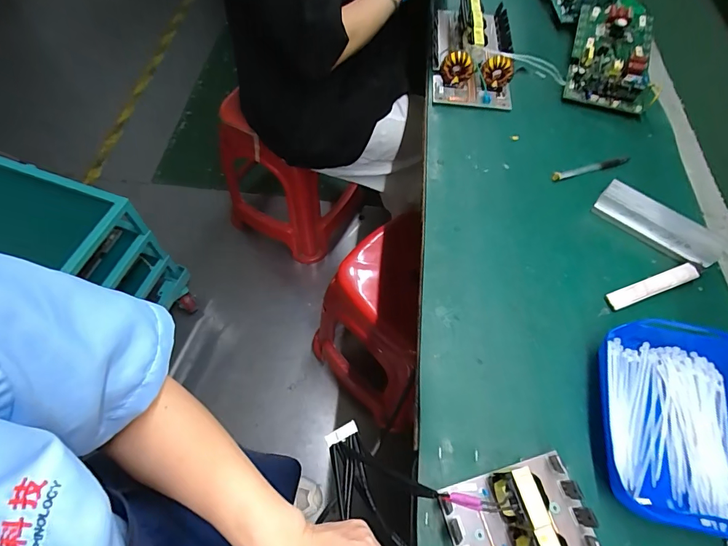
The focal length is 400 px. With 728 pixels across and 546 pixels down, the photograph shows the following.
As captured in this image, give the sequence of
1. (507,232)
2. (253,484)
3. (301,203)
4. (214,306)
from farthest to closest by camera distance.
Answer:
1. (214,306)
2. (301,203)
3. (507,232)
4. (253,484)

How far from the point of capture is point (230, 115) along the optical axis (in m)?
0.970

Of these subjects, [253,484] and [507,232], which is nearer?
[253,484]

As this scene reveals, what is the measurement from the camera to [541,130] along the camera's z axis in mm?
628

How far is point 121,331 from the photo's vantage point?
250 mm

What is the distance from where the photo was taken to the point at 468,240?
0.532 meters

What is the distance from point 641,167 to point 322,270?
100.8 centimetres

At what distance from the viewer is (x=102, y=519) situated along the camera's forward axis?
0.633ft

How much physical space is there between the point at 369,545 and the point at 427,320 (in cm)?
23.8

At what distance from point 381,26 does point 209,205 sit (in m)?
0.910

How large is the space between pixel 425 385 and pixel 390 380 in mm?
466

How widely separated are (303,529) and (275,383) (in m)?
0.874

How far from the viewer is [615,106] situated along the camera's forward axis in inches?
25.41

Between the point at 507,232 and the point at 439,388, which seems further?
the point at 507,232

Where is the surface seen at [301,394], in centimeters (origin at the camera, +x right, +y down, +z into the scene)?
(-17.7, 34.4, 112.9)

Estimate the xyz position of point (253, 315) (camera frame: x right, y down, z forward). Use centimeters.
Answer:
(-34.6, 13.2, 125.2)

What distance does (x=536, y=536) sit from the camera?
1.067 ft

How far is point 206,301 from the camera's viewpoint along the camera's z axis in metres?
1.269

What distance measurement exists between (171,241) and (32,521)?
1.366m

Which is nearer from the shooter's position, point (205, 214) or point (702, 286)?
point (702, 286)

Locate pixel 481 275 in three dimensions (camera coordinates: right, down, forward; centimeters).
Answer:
(15.0, 0.3, 50.9)

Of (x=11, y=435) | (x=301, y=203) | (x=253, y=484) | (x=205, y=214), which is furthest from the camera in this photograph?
(x=205, y=214)

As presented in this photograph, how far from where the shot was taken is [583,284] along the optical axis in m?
0.502
